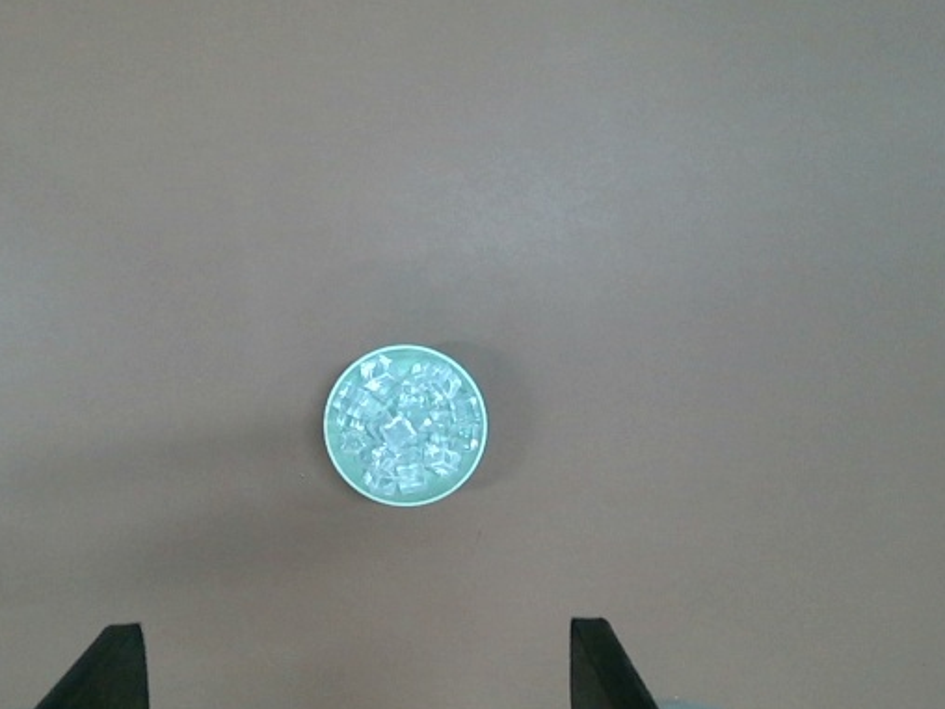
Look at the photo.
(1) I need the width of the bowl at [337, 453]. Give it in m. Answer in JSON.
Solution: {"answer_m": 0.136}
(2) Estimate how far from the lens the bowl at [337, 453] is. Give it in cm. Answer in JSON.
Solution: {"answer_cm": 60.2}
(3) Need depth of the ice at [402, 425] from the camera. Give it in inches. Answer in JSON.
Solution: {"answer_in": 24.0}
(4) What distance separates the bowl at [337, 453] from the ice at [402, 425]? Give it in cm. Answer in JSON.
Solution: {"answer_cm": 5.9}
